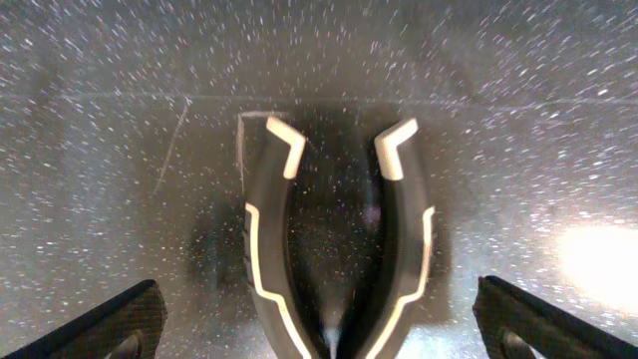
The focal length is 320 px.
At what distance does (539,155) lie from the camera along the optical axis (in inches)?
4.26

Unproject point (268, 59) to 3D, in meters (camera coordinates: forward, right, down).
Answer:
(0.102, -0.014, -0.038)

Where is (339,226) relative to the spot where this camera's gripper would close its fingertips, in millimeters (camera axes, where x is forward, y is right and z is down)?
(13, 9, -20)

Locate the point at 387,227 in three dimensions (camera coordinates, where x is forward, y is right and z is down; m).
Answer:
(0.104, 0.024, 0.015)

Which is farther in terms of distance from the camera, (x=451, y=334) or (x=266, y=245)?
(x=451, y=334)

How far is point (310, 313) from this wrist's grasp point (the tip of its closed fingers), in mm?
20

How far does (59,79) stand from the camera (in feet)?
0.33

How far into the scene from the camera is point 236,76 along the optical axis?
0.10m

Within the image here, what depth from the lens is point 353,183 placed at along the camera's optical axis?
0.354ft

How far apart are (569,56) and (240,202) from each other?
118 mm

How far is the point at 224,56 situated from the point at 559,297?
143 mm

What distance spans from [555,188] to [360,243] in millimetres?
70

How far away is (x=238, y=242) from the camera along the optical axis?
0.359 ft

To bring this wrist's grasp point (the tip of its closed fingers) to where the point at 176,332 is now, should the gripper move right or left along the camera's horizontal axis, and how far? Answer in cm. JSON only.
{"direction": "left", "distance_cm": 4.8}

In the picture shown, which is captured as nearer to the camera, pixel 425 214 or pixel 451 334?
pixel 425 214

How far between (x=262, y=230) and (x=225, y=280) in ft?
0.10

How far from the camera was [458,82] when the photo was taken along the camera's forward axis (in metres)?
0.10

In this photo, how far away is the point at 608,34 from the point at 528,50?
2.6 cm

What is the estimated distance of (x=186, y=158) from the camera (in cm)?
10.5

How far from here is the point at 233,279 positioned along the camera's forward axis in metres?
0.11

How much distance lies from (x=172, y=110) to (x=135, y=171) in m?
0.02

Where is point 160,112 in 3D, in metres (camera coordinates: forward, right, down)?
(0.103, -0.048, -0.022)

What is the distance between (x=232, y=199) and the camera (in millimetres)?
107

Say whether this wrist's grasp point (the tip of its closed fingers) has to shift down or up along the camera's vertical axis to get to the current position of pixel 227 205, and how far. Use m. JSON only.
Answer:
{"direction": "up", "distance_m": 0.027}
